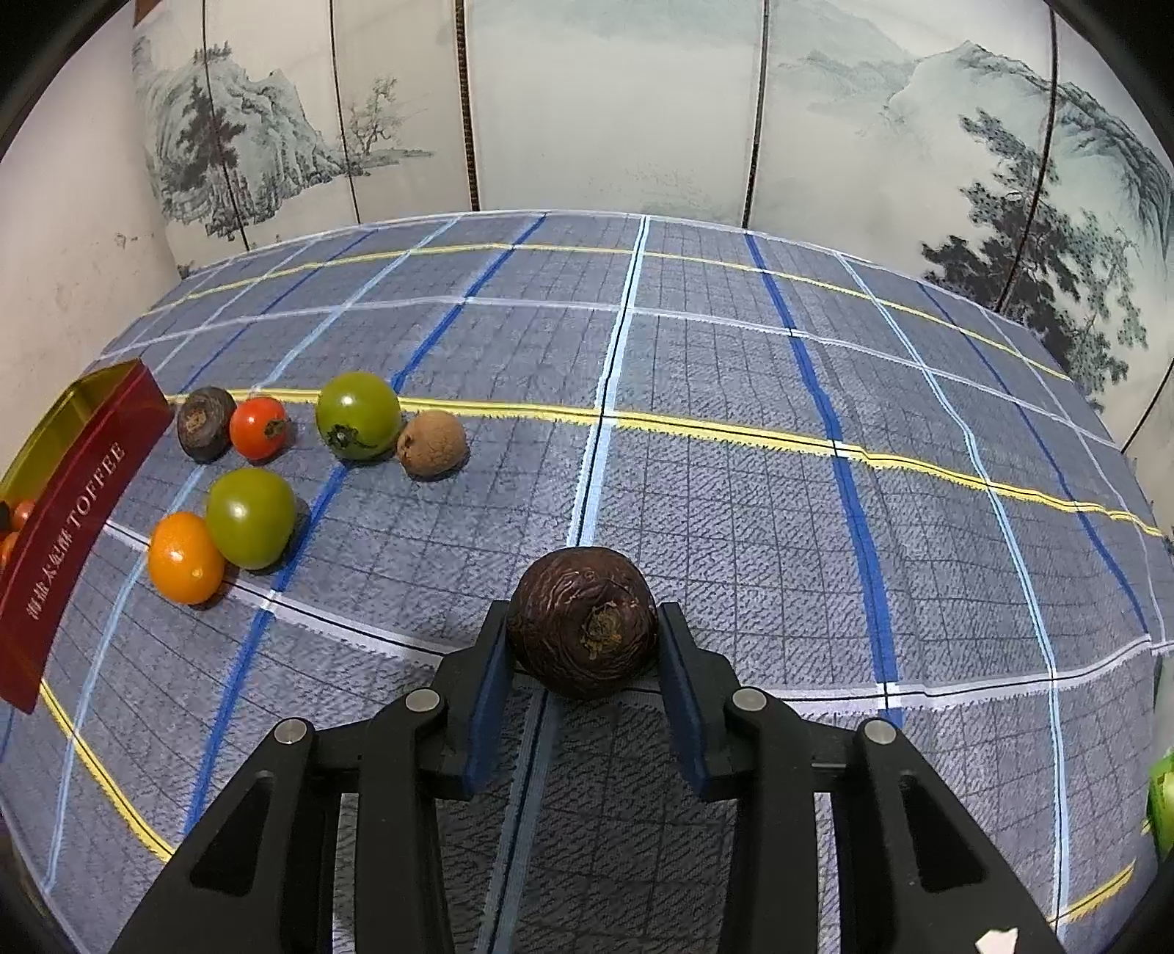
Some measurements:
Q: If a scanner moves across this frame right to left, which of the dark brown wrinkled fruit @ (580, 624) or the red tomato @ (258, 425) gets scanned earlier?
A: the dark brown wrinkled fruit
Q: For a loop over y counting down from height-1 in top-left-origin pixel coordinates, which is reached first, the red tomato @ (258, 425) or the dark brown wrinkled fruit @ (580, 624)?
A: the dark brown wrinkled fruit
Q: Asked to hand over the right-hand one of the two as seen in the picture, which would you give, the dark brown wrinkled fruit @ (580, 624) or the red tomato @ (258, 425)?
A: the dark brown wrinkled fruit
Q: Would it be a mistake to say the dark brown wrinkled fruit @ (580, 624) is farther from the camera than the red tomato @ (258, 425)?
A: yes
